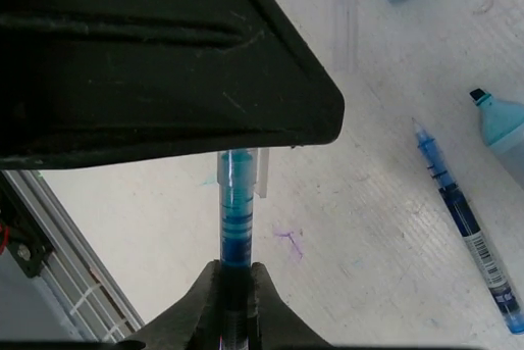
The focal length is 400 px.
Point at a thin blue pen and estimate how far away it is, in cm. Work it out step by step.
Position in the image: (484, 258)
Edge pixels: (416, 122), (523, 333)
Apparent size = sqrt((523 - 416)^2 + (333 - 122)^2) = 237 px
Physical size: about 12.1 cm
Distance from the camera = focal length * physical size / apparent size = 400 * 12.1 / 237 = 20.4 cm
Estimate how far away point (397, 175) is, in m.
0.220
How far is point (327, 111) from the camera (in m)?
0.101
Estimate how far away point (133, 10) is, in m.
0.074
